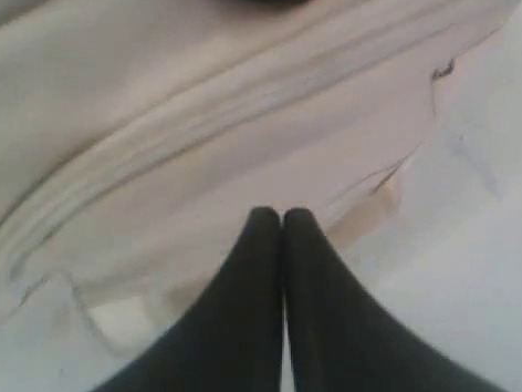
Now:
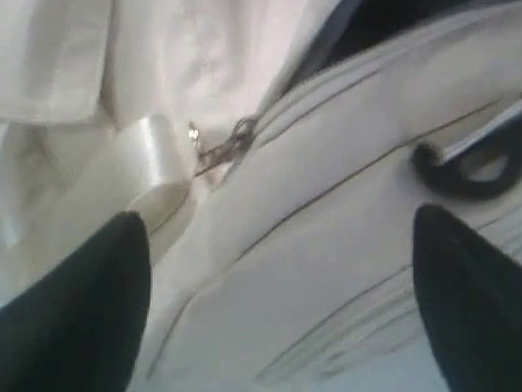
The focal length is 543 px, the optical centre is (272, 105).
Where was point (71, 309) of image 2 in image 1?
on the gripper
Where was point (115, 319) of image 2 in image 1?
on the gripper
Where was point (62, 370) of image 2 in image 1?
on the gripper
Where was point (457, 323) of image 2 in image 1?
on the gripper
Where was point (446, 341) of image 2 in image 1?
on the gripper
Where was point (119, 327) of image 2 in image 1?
on the gripper
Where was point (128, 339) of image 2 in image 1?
on the gripper
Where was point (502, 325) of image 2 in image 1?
on the gripper
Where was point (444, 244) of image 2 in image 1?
on the gripper
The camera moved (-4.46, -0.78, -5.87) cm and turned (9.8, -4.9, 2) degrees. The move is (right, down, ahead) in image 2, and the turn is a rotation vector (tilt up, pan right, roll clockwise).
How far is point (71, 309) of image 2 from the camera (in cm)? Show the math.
Same point in image 1: it moves with the camera, so can't triangulate
Depth by eye ≈ 8.1 cm
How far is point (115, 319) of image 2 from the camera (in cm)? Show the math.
Same point in image 1: it moves with the camera, so can't triangulate
Depth by eye ≈ 9.8 cm
